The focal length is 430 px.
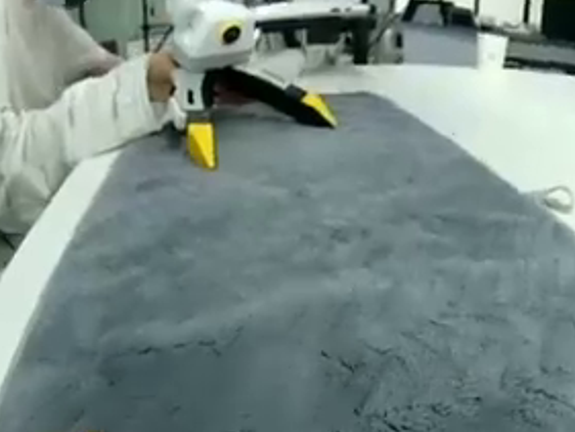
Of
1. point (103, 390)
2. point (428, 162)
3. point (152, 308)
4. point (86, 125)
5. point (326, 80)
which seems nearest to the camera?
point (103, 390)

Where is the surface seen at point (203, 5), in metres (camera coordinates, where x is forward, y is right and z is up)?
(0.394, -0.089, 0.211)

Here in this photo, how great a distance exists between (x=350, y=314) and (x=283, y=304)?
0.110 ft

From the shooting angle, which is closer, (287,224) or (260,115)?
(287,224)

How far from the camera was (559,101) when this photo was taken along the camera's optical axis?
630 millimetres

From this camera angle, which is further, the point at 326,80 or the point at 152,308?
the point at 326,80

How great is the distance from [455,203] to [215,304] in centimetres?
18.0

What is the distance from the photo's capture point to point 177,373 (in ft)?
0.56

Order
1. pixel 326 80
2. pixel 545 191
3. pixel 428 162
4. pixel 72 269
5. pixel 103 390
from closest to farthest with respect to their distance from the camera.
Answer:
pixel 103 390 < pixel 72 269 < pixel 545 191 < pixel 428 162 < pixel 326 80

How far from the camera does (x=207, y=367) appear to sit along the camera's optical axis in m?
0.17

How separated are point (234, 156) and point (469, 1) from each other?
5.88m

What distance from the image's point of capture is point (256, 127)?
474 millimetres

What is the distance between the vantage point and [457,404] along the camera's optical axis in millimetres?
143

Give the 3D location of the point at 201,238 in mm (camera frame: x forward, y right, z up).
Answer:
(269, -54, -14)

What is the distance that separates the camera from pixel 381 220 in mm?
273

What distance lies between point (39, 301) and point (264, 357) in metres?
0.14

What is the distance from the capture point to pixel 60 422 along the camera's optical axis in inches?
5.77

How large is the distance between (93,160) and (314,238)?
30.2cm

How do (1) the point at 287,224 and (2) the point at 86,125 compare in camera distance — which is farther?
(2) the point at 86,125

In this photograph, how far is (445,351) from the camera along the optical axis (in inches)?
6.62

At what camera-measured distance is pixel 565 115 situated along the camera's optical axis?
21.27 inches

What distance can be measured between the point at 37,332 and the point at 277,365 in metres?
0.13

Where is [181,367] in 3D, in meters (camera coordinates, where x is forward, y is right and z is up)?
(0.173, -0.047, -0.063)
